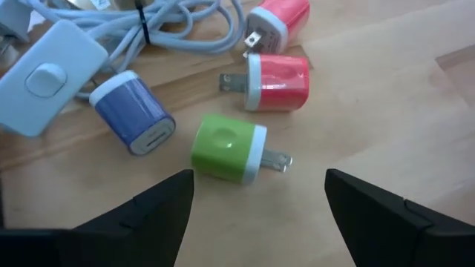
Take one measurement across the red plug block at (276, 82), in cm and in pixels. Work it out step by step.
Physical size ≈ 5.5 cm
Edge pixels: (220, 82), (309, 82)
Size in pixels = 309 - 220 = 89 px
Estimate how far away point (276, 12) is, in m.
0.146
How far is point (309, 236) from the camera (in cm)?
13.7
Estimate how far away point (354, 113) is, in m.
0.163
